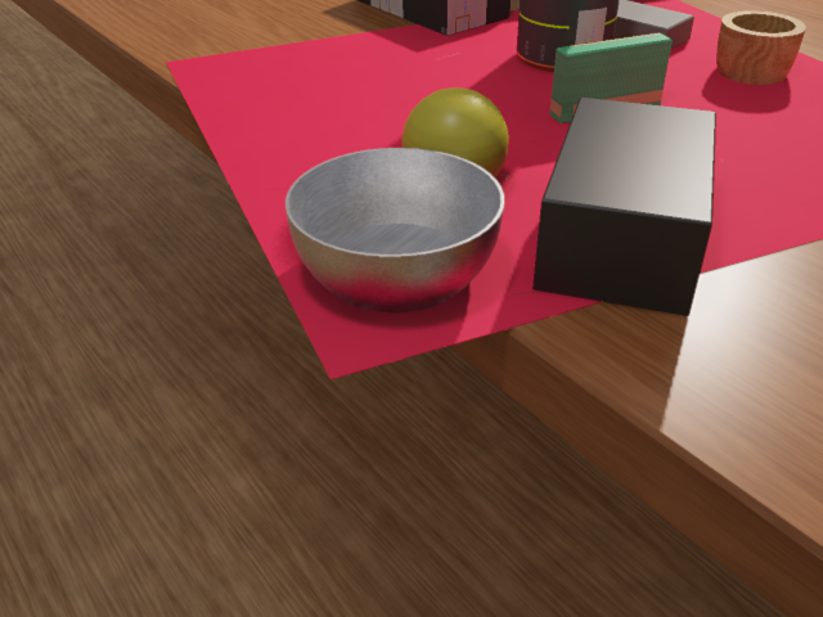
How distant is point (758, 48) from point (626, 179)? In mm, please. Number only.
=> 199
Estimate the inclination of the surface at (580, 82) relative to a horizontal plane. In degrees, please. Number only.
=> 90
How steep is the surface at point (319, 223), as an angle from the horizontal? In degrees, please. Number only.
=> 65
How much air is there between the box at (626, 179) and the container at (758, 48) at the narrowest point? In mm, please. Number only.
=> 129
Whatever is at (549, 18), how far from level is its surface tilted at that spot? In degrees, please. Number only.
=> 90
